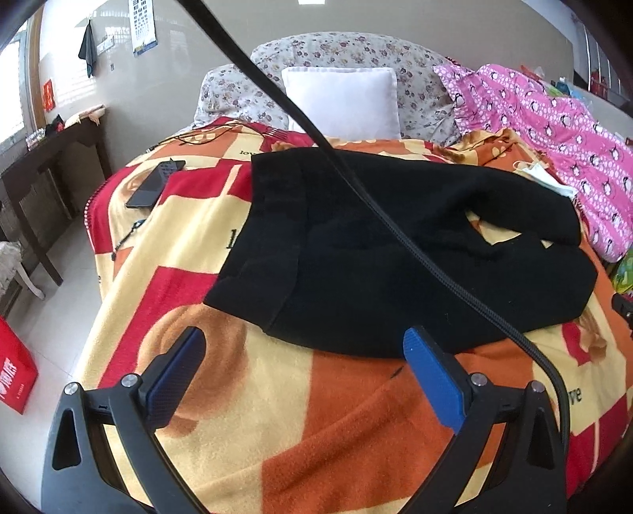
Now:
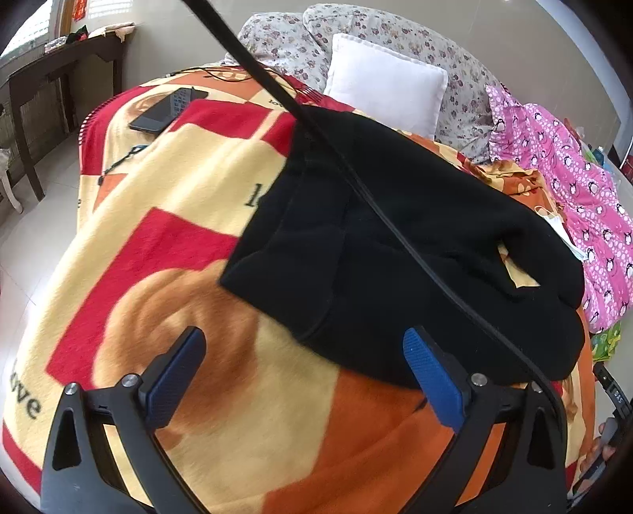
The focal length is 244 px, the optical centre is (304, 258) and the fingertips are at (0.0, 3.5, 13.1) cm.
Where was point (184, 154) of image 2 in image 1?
[174, 221]
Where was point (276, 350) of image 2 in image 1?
[262, 347]
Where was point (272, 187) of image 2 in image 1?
[242, 229]
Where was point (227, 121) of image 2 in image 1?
[200, 186]
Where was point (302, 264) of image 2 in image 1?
[266, 279]
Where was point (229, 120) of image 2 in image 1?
[202, 184]
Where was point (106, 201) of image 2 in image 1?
[122, 269]
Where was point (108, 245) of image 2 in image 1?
[130, 300]
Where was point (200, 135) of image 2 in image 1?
[182, 202]
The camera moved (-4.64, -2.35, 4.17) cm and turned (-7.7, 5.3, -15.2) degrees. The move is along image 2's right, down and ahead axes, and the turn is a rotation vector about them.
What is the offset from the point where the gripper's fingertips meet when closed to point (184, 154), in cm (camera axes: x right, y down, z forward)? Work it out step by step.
Match in image 1: (174, 221)
Lens distortion: large, but it mostly cancels out here
Without the rotation = (174, 221) rotated by (7.7, -5.3, 15.2) degrees = (158, 144)
Shift in x = 158 − 184 = -26 px
Pixels from centre = 158 − 304 = -146 px
Depth = (focal length × move right − pixels from centre × move ahead) ÷ shift = (244 × (-4.64) − (-146) × 4.17) ÷ (-26) = (-1132.16 − (-608.82)) ÷ (-26) = -523.34 ÷ (-26) = 20.1 cm
Right of the camera ≈ -11.6 cm
Down from the camera ≈ -10.1 cm
Offset = (right, down, depth) − fingertips = (-11.6, -10.1, 20.1) − (0.0, 3.5, 13.1) = (-11.6, -13.6, 7.0) cm
If I closed now, would that point be between the fingertips? no
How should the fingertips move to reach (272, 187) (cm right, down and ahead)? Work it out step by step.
Match in image 1: (242, 229)
Lens distortion: small
Without the rotation = (242, 229) rotated by (7.7, -5.3, 15.2) degrees = (230, 175)
Shift in x = 230 − 272 = -42 px
Pixels from centre = 230 − 304 = -74 px
Depth = (focal length × move right − pixels from centre × move ahead) ÷ shift = (244 × (-4.64) − (-74) × 4.17) ÷ (-42) = (-1132.16 − (-308.58)) ÷ (-42) = -823.58 ÷ (-42) = 19.6 cm
Right of the camera ≈ -2.6 cm
Down from the camera ≈ -5.9 cm
Offset = (right, down, depth) − fingertips = (-2.6, -5.9, 19.6) − (0.0, 3.5, 13.1) = (-2.6, -9.4, 6.5) cm
If I closed now, would that point be between the fingertips? no
